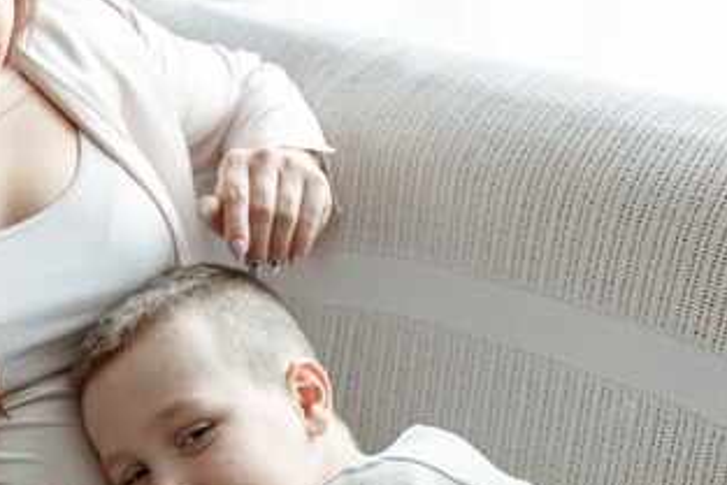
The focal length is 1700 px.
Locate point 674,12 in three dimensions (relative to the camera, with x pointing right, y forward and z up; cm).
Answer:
(34, 189, 25)

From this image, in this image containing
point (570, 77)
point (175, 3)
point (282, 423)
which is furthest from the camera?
point (175, 3)

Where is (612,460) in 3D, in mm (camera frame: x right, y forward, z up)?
(218, 1506, -192)

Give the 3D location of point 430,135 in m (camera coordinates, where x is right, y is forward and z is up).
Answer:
(0.06, 1.63, 0.10)

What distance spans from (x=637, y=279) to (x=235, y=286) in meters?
0.35

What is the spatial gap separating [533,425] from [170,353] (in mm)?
385

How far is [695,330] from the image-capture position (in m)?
1.45

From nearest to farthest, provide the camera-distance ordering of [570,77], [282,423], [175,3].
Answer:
[282,423], [570,77], [175,3]

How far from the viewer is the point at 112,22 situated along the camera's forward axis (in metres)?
1.60

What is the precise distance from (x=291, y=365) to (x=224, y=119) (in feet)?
1.24

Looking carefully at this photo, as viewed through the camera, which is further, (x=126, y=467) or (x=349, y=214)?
(x=349, y=214)

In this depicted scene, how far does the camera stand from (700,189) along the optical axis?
146 centimetres

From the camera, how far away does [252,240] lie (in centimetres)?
154

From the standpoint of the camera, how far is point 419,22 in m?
2.14

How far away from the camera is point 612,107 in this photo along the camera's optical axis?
157cm

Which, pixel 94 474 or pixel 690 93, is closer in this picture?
pixel 94 474

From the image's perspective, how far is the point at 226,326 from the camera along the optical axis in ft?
4.48

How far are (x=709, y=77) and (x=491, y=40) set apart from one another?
0.29 meters

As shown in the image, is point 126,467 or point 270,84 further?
point 270,84

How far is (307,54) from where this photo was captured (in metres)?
1.79

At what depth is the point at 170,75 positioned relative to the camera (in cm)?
162

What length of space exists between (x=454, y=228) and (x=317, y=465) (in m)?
0.33

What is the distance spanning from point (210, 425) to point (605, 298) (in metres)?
0.40
